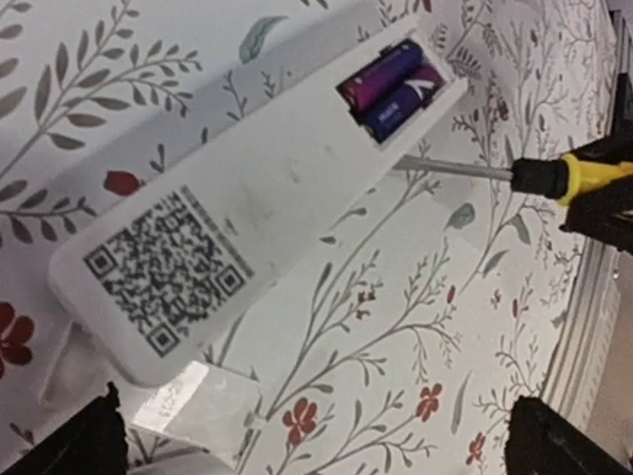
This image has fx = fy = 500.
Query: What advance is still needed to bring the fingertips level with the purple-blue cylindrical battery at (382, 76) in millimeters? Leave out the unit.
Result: 89
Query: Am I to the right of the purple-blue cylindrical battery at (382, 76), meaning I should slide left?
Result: No.
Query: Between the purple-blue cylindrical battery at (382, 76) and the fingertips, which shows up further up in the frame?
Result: The purple-blue cylindrical battery at (382, 76).
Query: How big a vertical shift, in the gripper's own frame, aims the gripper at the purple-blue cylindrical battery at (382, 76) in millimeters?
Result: up 50
